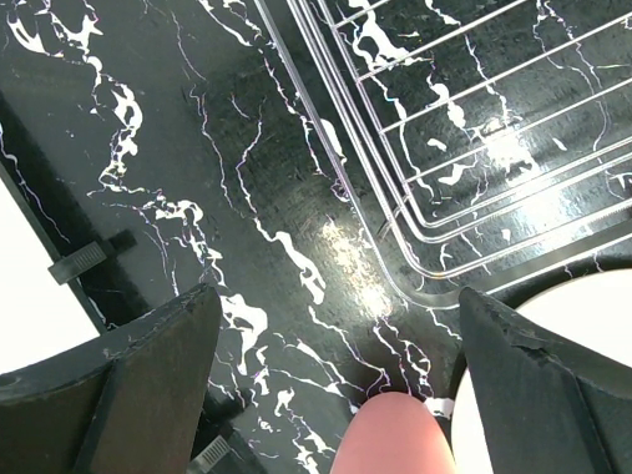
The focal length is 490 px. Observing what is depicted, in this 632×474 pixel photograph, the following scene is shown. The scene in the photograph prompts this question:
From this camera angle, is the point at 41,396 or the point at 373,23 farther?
the point at 373,23

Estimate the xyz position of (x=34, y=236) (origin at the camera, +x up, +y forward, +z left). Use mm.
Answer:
(0, 307, 172)

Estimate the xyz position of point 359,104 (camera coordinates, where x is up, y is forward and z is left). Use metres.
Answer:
(0.078, 0.282, -0.026)

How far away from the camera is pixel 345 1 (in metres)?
0.271

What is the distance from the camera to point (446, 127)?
27.7 centimetres

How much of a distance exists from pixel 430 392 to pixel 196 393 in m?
0.224

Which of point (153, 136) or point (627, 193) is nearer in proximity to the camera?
point (627, 193)

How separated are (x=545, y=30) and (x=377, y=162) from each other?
118mm

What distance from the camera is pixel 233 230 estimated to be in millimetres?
312

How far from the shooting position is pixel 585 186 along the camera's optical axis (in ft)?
0.888

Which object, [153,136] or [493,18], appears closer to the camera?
[493,18]

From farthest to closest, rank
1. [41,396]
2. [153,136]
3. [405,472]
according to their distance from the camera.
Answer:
[153,136] → [405,472] → [41,396]

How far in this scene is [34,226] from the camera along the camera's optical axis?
308 millimetres

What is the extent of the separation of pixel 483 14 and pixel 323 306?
196 millimetres

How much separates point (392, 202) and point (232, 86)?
118 millimetres

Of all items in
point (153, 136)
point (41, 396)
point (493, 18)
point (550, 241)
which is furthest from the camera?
point (153, 136)

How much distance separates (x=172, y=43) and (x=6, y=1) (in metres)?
0.107

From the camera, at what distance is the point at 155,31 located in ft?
0.959

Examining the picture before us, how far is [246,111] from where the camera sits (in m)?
0.294

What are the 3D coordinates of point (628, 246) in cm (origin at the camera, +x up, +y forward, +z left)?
(-0.6, 27.4, -18.5)

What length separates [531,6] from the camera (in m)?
0.255

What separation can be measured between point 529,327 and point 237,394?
26.9 centimetres

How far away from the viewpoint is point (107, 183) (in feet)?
1.045
